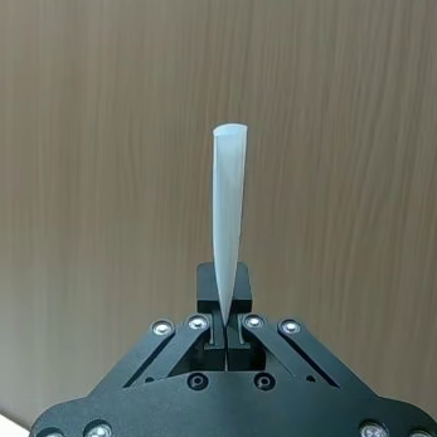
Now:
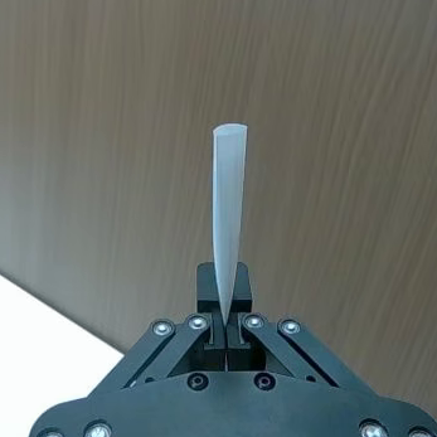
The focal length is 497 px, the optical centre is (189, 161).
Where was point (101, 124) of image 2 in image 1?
[96, 256]
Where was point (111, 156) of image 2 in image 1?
[108, 287]
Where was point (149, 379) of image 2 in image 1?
on the gripper
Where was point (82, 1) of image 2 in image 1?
[71, 145]
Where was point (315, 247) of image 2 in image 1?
hidden
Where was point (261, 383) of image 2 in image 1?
on the gripper
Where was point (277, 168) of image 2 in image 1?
[269, 290]
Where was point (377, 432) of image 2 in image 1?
on the gripper
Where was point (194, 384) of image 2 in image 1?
on the gripper
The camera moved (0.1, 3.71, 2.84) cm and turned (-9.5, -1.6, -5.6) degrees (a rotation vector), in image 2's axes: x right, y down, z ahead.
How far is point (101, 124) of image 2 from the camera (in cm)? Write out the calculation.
Same point in image 1: (96, 256)
Lens distortion: small
With the camera's turn undone = (96, 256) rotated by (9.5, 1.6, 5.6) degrees = (107, 164)
Disparity in y = 164 − 124 = 40 px
Pixels from centre = 164 − 161 = 3 px
Depth = (focal length × move down − pixels from centre × move ahead) ÷ disparity = (497 × 3.71 − 3 × 2.84) ÷ 40 = (1843.87 − 8.52) ÷ 40 = 1835.35 ÷ 40 = 45.9 cm
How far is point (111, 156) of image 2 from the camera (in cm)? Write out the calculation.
Same point in image 1: (108, 287)
Lens distortion: small
With the camera's turn undone = (108, 287) rotated by (9.5, 1.6, 5.6) degrees = (117, 194)
Disparity in y = 194 − 156 = 38 px
Pixels from centre = 194 − 161 = 33 px
Depth = (focal length × move down − pixels from centre × move ahead) ÷ disparity = (497 × 3.71 − 33 × 2.84) ÷ 38 = (1843.87 − 93.72) ÷ 38 = 1750.15 ÷ 38 = 46.1 cm
